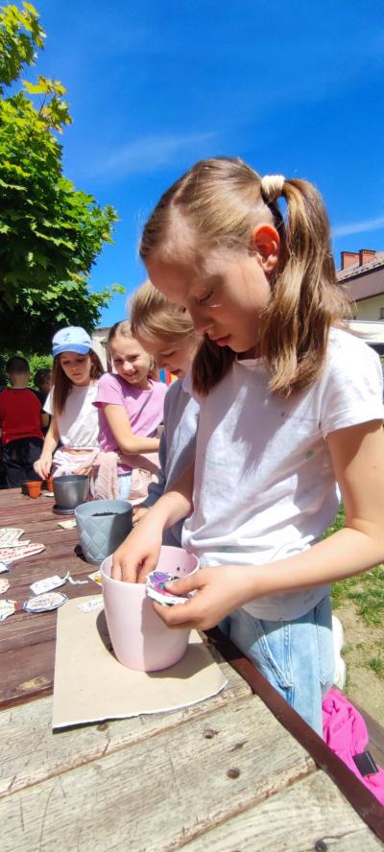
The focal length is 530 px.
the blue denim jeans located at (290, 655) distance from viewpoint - 744 millimetres
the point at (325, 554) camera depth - 657 millimetres
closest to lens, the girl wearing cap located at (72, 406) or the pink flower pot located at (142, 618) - the pink flower pot
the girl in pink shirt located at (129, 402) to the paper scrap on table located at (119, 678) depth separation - 923 millimetres
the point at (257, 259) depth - 703 millimetres
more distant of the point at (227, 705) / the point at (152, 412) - the point at (152, 412)
